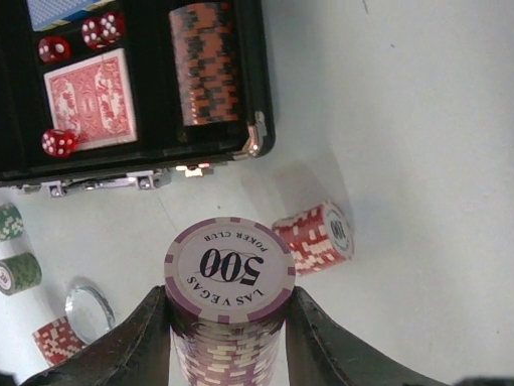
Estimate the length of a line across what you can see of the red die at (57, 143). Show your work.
Real size ≈ 2.5 cm
Endpoints: (42, 143), (75, 143)
Apparent size = 75 - 42 = 33 px
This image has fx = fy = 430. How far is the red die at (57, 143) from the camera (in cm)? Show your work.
Depth = focal length · real size / apparent size = 430 · 2.5 / 33 = 32.6 cm
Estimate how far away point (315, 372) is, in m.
0.080
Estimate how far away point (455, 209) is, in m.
0.246
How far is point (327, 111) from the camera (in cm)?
26.9
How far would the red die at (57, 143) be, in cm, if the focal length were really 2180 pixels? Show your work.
Depth = focal length · real size / apparent size = 2180 · 2.5 / 33 = 165.2 cm
